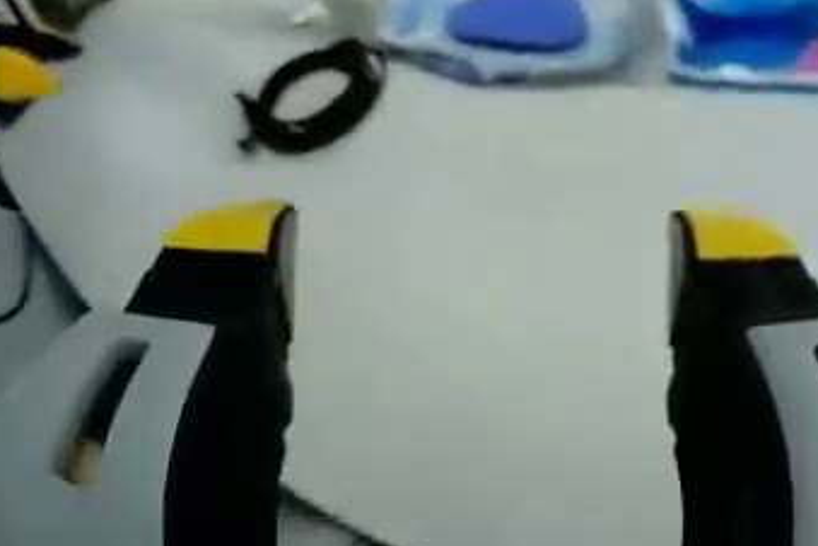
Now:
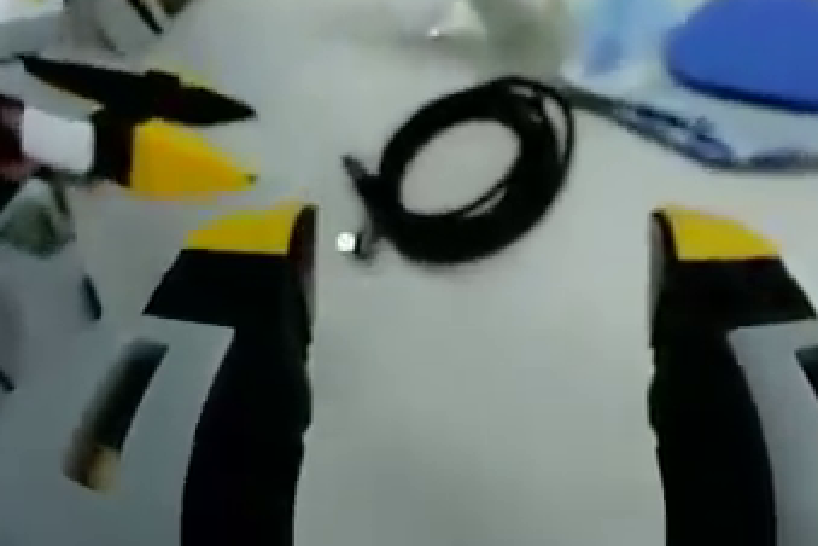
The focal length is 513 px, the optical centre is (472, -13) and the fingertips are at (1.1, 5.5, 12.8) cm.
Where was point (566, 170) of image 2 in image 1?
[379, 92]
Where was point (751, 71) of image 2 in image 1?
[504, 29]
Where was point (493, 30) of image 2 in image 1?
[336, 10]
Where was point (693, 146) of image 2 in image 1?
[458, 72]
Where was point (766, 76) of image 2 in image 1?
[513, 32]
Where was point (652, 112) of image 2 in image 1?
[433, 54]
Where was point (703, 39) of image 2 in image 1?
[474, 12]
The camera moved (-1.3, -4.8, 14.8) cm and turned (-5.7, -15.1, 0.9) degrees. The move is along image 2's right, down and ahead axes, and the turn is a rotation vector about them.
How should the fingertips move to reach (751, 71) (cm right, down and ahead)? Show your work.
Match in image 1: (504, 29)
Lens distortion: too large to triangulate
Estimated depth ≈ 21.9 cm
Right of the camera ≈ 13.4 cm
Down from the camera ≈ 4.0 cm
Offset = (right, down, depth) - fingertips = (13.4, 4.0, 21.9) - (1.1, 5.5, 12.8) = (12.3, -1.5, 9.1) cm
Would closing now pinch that exact spot? no
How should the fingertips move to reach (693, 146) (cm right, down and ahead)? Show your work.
Match in image 1: (458, 72)
Lens distortion: too large to triangulate
Estimated depth ≈ 21.0 cm
Right of the camera ≈ 10.0 cm
Down from the camera ≈ 7.2 cm
Offset = (right, down, depth) - fingertips = (10.0, 7.2, 21.0) - (1.1, 5.5, 12.8) = (8.9, 1.7, 8.2) cm
Would closing now pinch that exact spot? no
